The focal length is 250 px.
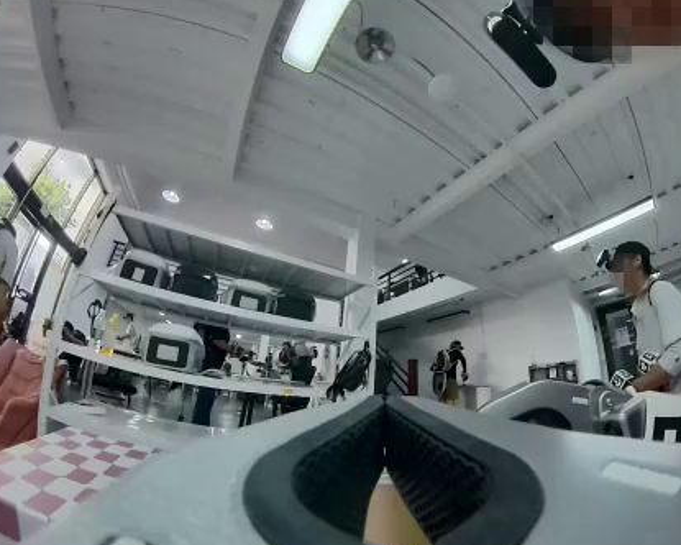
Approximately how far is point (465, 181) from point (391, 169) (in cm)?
74.4

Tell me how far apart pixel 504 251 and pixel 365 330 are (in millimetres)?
2802

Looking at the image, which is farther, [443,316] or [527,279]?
[443,316]

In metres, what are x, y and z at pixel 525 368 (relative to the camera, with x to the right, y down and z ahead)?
(3.501, 1.885, 3.738)

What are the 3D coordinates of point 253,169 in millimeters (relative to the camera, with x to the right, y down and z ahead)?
(-946, -1083, 2525)

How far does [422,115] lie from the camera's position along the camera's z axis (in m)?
1.73

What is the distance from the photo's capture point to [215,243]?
1666mm

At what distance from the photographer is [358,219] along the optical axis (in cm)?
295.6

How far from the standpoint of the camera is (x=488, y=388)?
4157 millimetres

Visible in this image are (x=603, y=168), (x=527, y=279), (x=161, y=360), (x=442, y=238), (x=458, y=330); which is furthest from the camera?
(x=458, y=330)

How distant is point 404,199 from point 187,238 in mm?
2158

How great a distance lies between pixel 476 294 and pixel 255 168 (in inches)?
183.39

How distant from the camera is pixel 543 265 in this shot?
3.33m

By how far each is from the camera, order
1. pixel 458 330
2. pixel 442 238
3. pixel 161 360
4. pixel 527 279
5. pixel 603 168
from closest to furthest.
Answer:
pixel 161 360
pixel 603 168
pixel 442 238
pixel 527 279
pixel 458 330

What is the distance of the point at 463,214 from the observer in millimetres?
2717

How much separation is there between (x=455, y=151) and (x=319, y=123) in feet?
4.09

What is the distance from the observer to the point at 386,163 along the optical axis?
2.27m

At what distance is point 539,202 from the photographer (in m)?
2.26

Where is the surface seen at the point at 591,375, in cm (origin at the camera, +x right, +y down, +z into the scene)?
(455.7, 195.1, 295.1)

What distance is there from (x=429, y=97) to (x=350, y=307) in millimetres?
2022

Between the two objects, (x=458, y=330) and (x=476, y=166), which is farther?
(x=458, y=330)

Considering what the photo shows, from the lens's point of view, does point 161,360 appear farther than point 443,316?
No

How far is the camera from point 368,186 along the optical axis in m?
2.58
